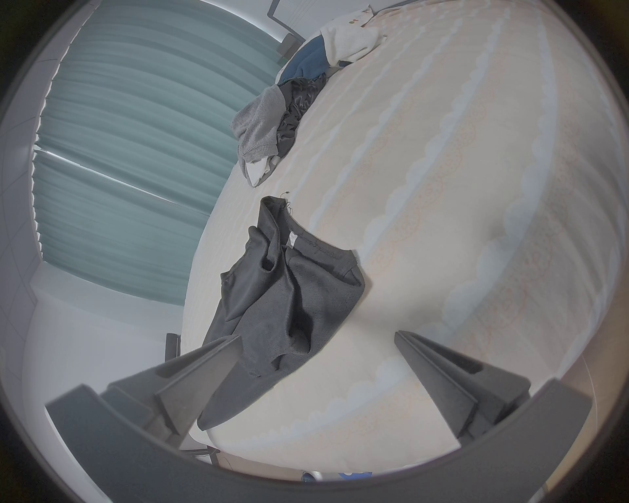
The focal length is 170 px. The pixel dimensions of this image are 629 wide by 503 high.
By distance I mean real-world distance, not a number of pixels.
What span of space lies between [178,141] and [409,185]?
174.1 centimetres

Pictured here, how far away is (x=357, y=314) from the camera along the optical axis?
4.56 inches

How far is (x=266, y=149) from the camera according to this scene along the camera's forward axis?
0.964 ft

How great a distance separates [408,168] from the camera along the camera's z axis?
11.6 cm

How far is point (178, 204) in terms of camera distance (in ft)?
4.423

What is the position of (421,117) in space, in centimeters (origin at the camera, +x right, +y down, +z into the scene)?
(9.8, -12.3, 11.4)

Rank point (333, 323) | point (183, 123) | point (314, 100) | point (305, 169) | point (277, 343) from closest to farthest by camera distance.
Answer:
1. point (333, 323)
2. point (277, 343)
3. point (305, 169)
4. point (314, 100)
5. point (183, 123)

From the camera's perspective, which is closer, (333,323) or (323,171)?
(333,323)

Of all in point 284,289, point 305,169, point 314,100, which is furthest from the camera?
point 314,100

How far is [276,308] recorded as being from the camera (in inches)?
6.58

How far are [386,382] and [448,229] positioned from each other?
10.1 cm

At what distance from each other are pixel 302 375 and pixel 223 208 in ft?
2.596

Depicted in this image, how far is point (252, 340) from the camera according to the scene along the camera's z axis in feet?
0.588

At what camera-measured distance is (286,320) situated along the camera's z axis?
0.142 metres

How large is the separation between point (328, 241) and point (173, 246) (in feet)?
6.972

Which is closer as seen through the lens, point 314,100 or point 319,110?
point 319,110

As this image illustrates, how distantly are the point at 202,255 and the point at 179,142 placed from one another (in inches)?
42.38

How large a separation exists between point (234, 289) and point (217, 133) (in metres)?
1.525

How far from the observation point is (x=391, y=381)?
0.083 meters

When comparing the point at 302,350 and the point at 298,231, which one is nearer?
the point at 302,350

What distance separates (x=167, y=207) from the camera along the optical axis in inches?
51.50

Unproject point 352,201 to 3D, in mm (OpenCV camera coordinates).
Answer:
(36, -46, 150)

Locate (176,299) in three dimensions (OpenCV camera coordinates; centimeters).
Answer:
(-202.1, 70.5, 203.1)
